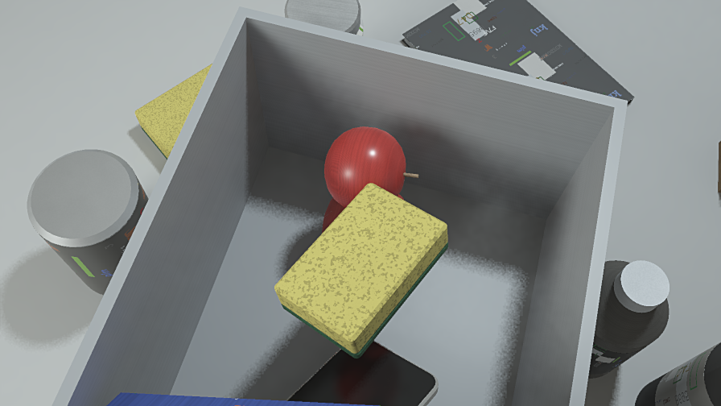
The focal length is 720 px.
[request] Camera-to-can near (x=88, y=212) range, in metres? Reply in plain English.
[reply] 0.475 meters.
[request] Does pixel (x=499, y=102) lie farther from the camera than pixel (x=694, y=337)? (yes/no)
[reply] No.
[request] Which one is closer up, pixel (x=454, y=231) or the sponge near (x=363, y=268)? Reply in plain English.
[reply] Pretty sure it's the sponge near (x=363, y=268).
